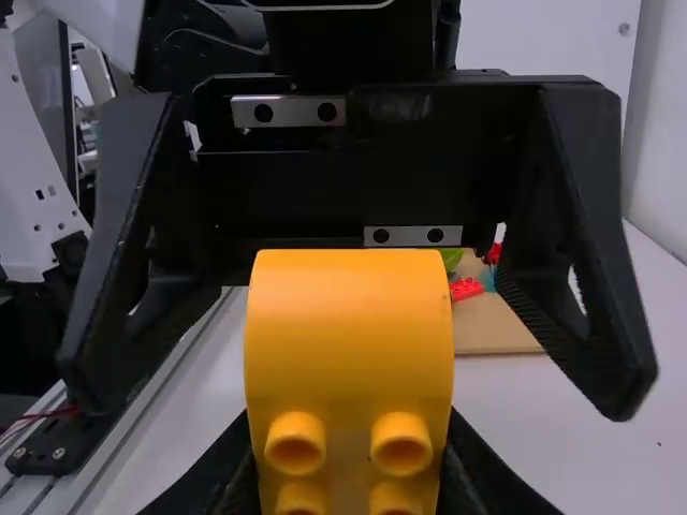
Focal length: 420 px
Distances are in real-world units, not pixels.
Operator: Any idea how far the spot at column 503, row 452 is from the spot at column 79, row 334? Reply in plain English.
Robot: Straight-line distance, the spot at column 503, row 452 to the spot at column 79, row 334: 0.375 metres.
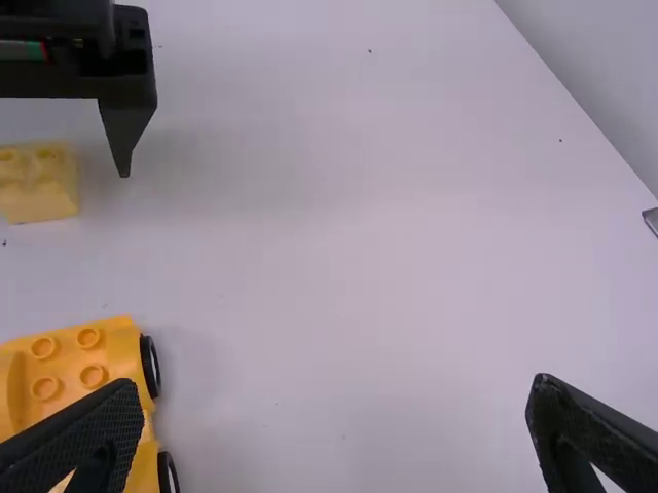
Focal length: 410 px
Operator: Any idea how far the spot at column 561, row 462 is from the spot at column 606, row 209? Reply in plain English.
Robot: Straight-line distance, the spot at column 561, row 462 to the spot at column 606, row 209: 0.283 metres.
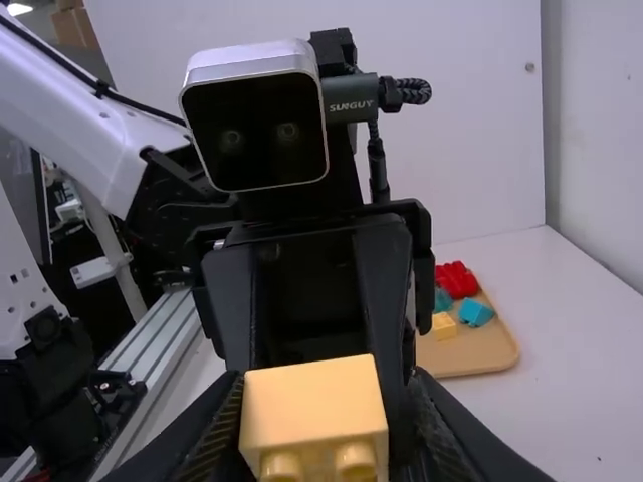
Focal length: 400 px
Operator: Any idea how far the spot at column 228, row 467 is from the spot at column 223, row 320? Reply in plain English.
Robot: Straight-line distance, the spot at column 228, row 467 to the spot at column 223, row 320: 0.048 metres.
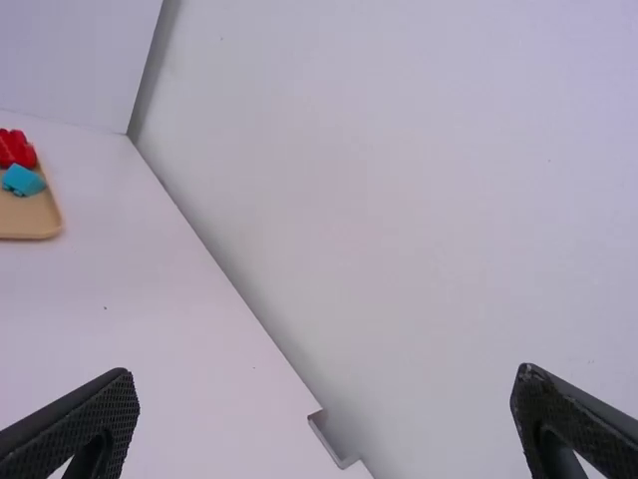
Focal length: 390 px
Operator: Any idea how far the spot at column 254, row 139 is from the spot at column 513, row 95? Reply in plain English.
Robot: Straight-line distance, the spot at column 254, row 139 to the spot at column 513, row 95: 0.362 metres.
